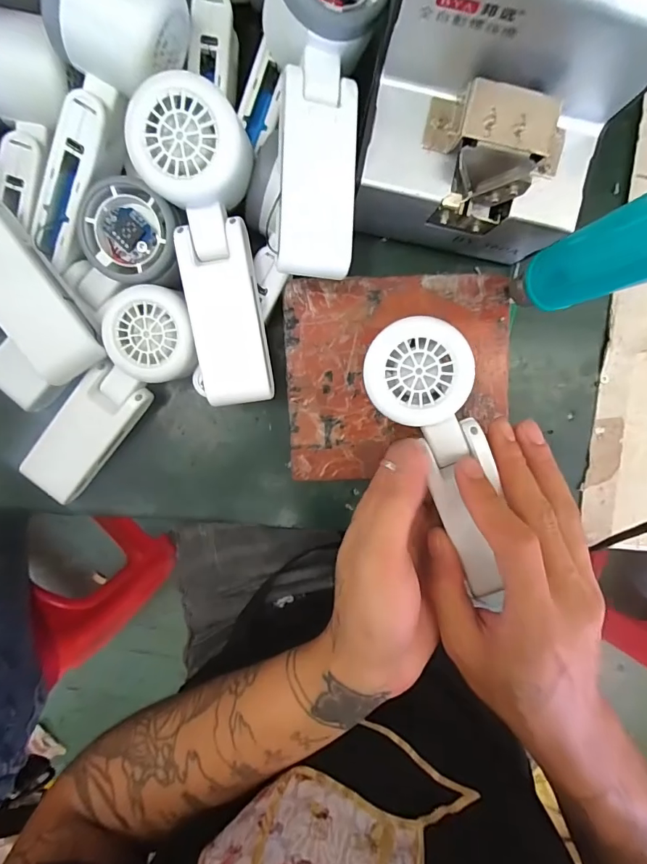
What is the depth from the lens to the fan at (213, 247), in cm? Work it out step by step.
Edge pixels: (164, 72), (268, 401)
Physical size parallel to the image plane ~ 19.8 cm
Apparent size = sqrt((268 - 164)**2 + (401 - 72)**2) = 345 px
Focal length ~ 440 px
Distance = focal length * physical size / apparent size = 440 * 19.8 / 345 = 25.3 cm
